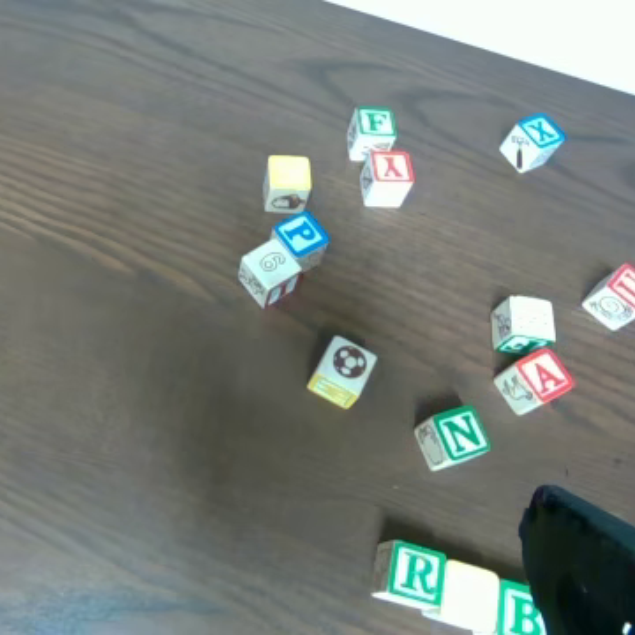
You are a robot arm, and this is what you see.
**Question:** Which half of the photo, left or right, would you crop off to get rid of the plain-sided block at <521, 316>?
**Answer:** right

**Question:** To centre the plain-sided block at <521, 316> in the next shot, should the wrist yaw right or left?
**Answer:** right

